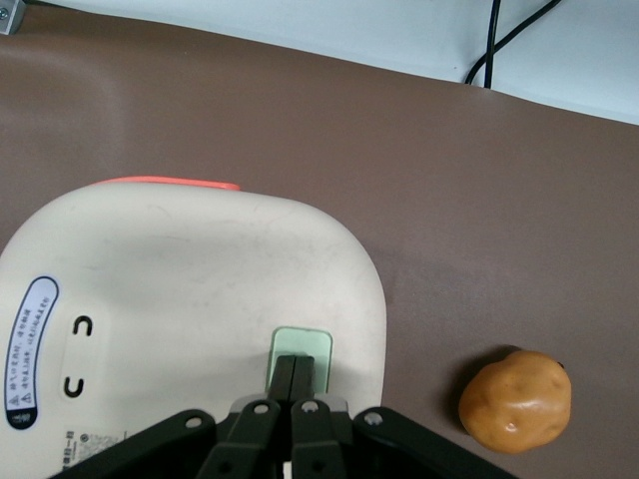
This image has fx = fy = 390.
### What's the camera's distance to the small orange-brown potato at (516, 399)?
11.4 inches

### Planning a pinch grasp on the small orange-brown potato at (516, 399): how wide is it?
3.5 inches

